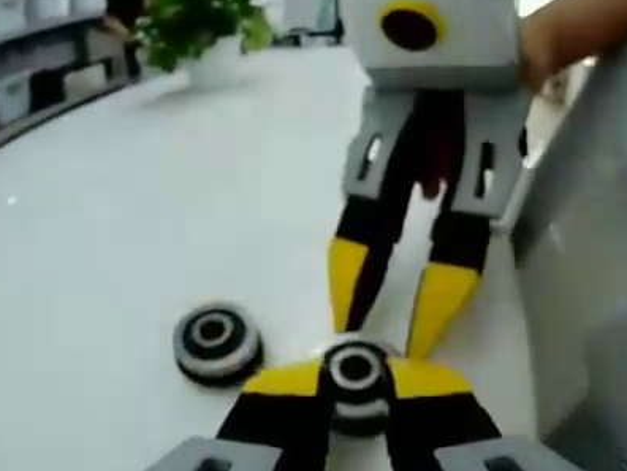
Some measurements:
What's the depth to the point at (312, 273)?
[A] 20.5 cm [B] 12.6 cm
[A] 20.5 cm

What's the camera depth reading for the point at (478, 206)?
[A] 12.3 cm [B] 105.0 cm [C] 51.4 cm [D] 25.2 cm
[A] 12.3 cm

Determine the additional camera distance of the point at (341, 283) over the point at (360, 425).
3.3 cm

